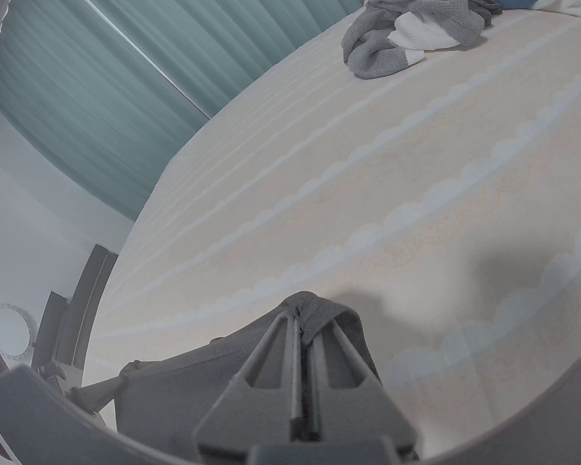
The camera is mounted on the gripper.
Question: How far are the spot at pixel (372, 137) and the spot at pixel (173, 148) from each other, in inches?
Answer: 69.8 in.

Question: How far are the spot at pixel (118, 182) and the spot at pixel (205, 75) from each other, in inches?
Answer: 56.4 in.

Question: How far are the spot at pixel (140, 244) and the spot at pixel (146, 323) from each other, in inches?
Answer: 14.3 in.

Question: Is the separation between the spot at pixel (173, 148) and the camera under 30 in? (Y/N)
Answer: N.

